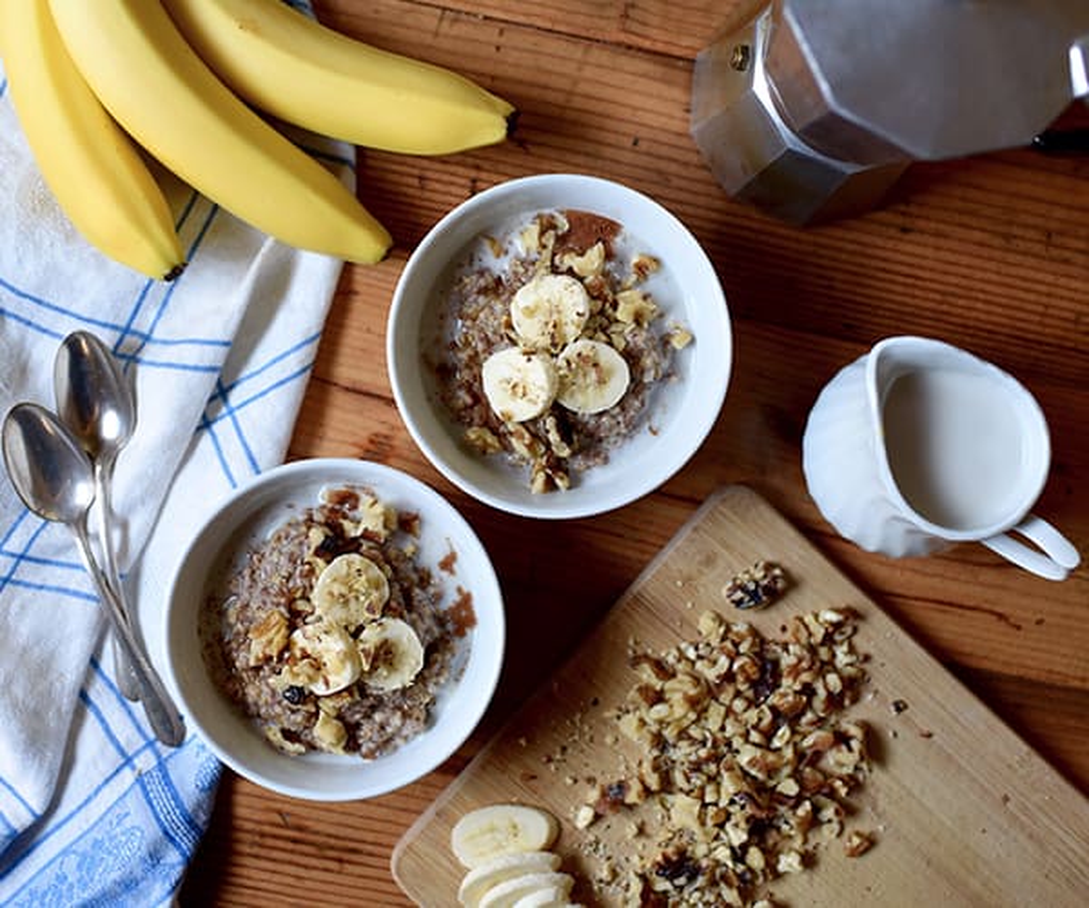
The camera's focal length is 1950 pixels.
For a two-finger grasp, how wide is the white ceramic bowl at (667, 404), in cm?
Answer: 13.7 centimeters.
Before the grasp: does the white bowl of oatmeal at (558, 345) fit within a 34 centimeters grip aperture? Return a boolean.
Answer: True
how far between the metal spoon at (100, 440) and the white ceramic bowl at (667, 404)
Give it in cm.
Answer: 23.2 centimeters.
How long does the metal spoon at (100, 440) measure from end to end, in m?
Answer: 0.150 meters.
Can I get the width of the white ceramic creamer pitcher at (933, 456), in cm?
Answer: 8.4 centimeters.
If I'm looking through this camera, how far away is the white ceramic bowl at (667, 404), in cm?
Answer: 79.4 centimeters.
